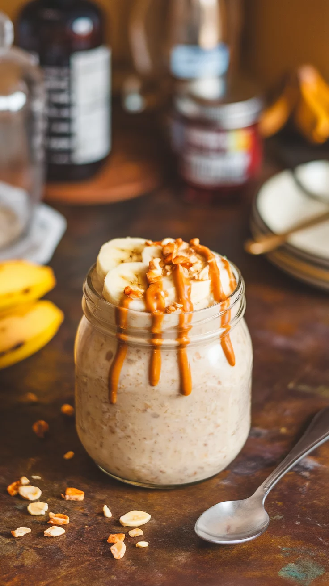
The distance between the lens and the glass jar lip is 0.451 meters.
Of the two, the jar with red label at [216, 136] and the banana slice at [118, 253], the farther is the jar with red label.
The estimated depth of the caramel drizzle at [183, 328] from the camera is 0.451 meters.
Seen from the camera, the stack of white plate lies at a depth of 0.739 meters.
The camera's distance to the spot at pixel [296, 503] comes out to 0.482 meters.
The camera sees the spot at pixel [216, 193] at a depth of 0.795 meters.
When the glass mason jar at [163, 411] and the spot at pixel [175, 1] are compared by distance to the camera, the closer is the glass mason jar at [163, 411].
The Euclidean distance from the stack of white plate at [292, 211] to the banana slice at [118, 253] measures 0.282 meters.
